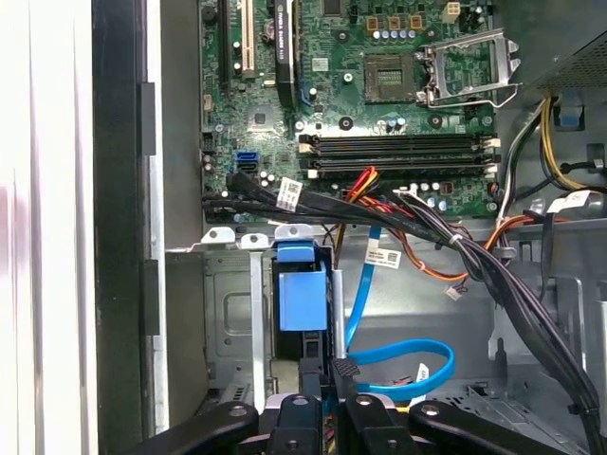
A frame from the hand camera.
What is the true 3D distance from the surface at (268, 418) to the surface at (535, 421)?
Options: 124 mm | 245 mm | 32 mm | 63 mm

245 mm

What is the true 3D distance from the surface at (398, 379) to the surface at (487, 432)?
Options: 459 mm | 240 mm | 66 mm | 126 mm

240 mm

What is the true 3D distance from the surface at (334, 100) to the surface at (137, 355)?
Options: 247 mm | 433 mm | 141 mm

247 mm

